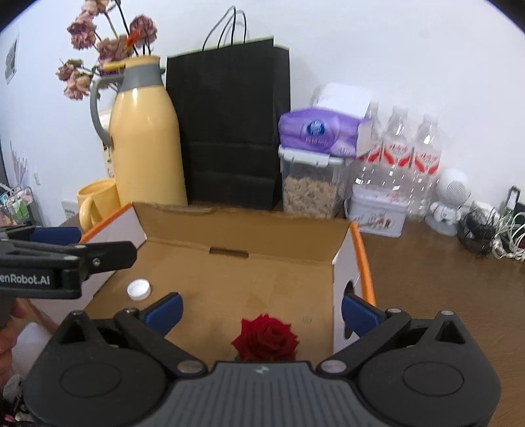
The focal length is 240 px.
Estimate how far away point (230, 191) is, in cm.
48.2
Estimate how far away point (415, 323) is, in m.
0.079
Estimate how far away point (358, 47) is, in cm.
34.7
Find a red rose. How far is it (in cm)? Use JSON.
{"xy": [265, 338], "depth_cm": 18.9}
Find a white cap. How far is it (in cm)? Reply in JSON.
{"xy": [139, 289], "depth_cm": 26.6}
